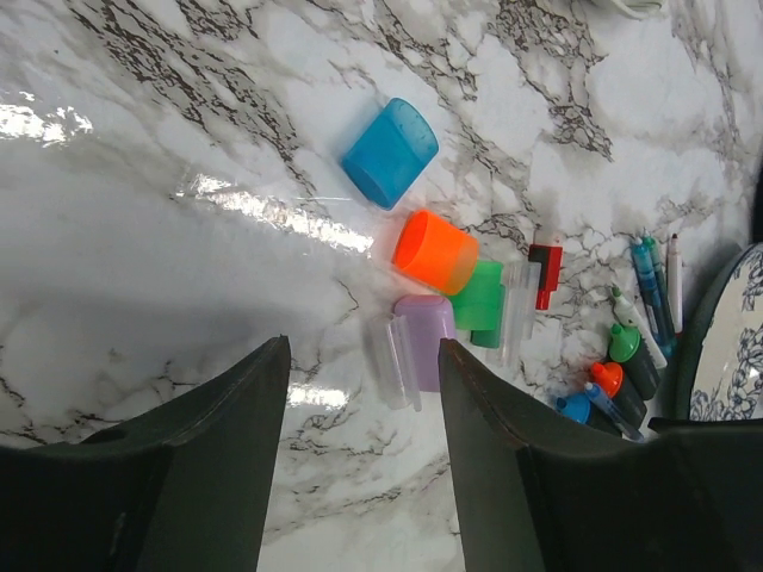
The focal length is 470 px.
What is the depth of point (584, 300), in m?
0.284
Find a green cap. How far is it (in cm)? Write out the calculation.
Pixel: (626, 339)
Edges: (623, 363), (626, 327)
Apparent size = sqrt((626 - 623)**2 + (363 - 327)**2) = 36 px
True size ~ 2.3 cm
Depth = focal length * true size / apparent size = 470 * 2.3 / 36 = 30.0 cm
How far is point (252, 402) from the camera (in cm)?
10.8
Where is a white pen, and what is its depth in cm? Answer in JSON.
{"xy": [674, 255], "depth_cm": 34.2}
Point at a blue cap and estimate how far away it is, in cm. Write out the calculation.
Pixel: (574, 405)
Edges: (559, 397), (589, 412)
Apparent size = sqrt((589 - 559)**2 + (412 - 397)**2) = 34 px
True size ~ 2.1 cm
Depth = focal length * true size / apparent size = 470 * 2.1 / 34 = 29.0 cm
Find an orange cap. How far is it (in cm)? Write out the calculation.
Pixel: (435, 253)
Edges: (400, 234), (472, 270)
Apparent size = sqrt((472 - 400)**2 + (270 - 234)**2) = 80 px
True size ~ 3.3 cm
Depth = focal length * true size / apparent size = 470 * 3.3 / 80 = 19.4 cm
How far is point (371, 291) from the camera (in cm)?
18.4
